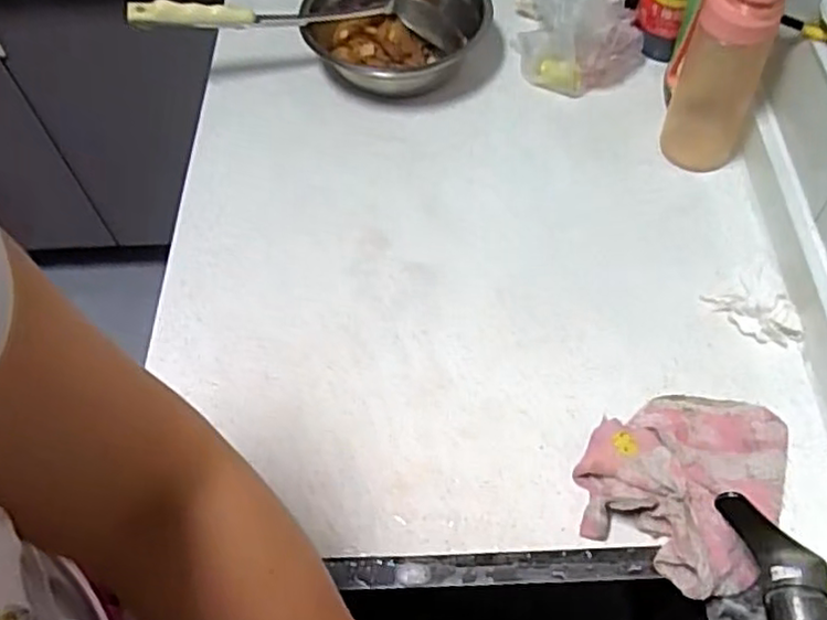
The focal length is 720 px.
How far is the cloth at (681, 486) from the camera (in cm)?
56.2
